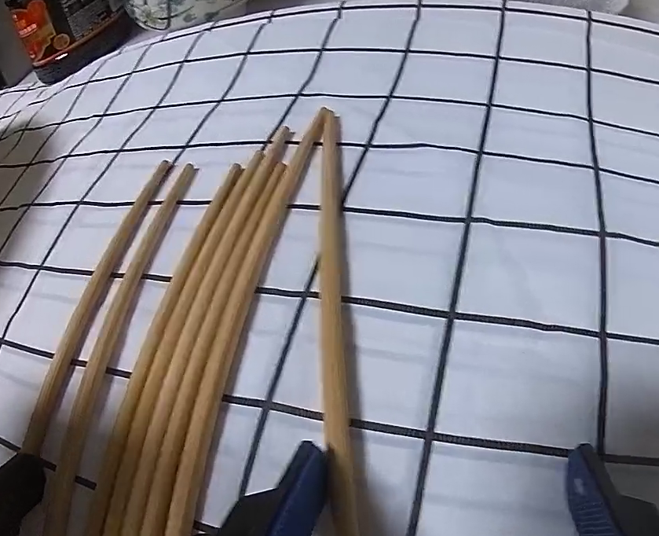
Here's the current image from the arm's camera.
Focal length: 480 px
- Which lies at a shorter distance from the camera: point <217, 388> or point <382, 482>?
- Point <382, 482>
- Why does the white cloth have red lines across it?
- The lines are black, not red
- What's the distance between the spot at <182, 359> and point <217, 388>? A rough figure will do.
- Roughly 17 mm
- Of the spot at <182, 359> and point <257, 180>, which one is farther from the camera?
- Point <257, 180>
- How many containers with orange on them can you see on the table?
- Just one
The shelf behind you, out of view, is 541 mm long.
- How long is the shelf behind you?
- The shelf behind me is 541 mm long.
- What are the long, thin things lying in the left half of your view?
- Wooden sticks, like chopsticks
